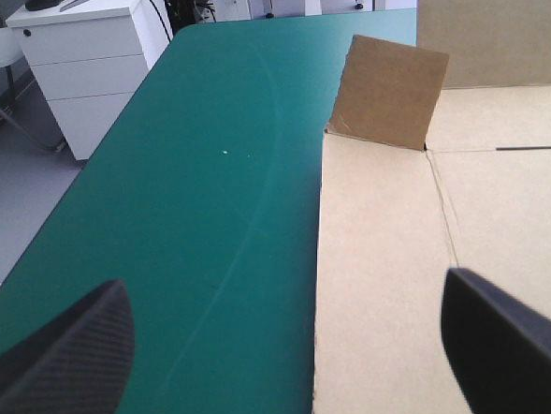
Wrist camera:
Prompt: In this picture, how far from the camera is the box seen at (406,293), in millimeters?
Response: 325mm.

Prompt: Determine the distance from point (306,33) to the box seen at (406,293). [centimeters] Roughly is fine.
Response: 46cm.

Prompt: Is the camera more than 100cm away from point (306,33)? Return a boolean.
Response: False

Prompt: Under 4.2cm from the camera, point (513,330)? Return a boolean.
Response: False

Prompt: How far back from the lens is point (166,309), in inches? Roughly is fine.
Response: 13in.

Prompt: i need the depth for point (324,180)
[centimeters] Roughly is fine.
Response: 42cm.

